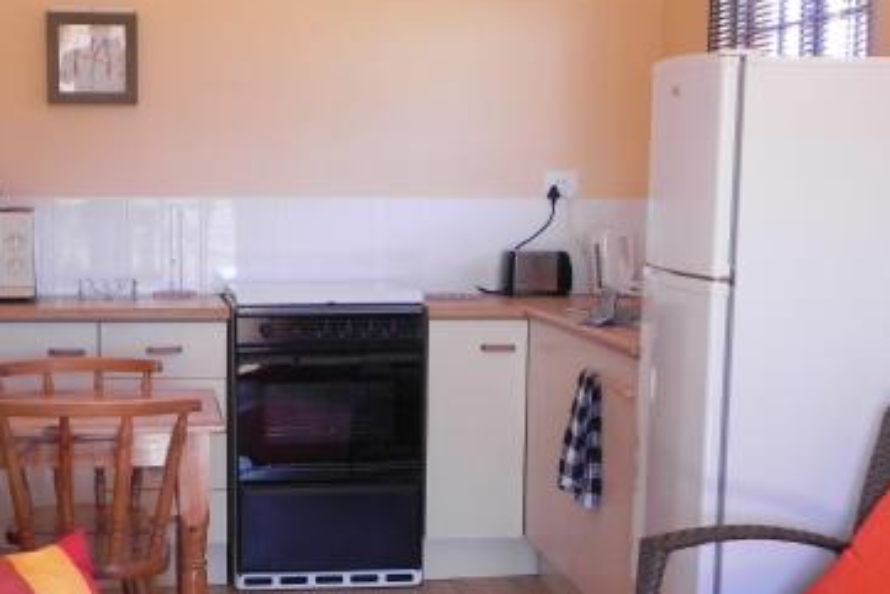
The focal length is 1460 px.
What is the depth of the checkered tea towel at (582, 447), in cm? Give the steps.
Opposite edges: (583, 369), (583, 506)
True size ≈ 37.1 cm
Size in pixels = 506 - 369 = 137 px
Depth = focal length × true size / size in pixels = 1460 × 37.1 / 137 = 395.4 cm
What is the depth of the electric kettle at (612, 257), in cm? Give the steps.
Opposite edges: (612, 228), (612, 291)
True size ≈ 19.1 cm
Size in pixels = 291 - 228 = 63 px
Depth = focal length × true size / size in pixels = 1460 × 19.1 / 63 = 442.6 cm
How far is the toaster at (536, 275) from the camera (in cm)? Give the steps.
Opposite edges: (501, 272), (572, 273)
True size ≈ 24.5 cm
Size in pixels = √((572 - 501)² + (273 - 272)²) = 71 px
Depth = focal length × true size / size in pixels = 1460 × 24.5 / 71 = 503.8 cm
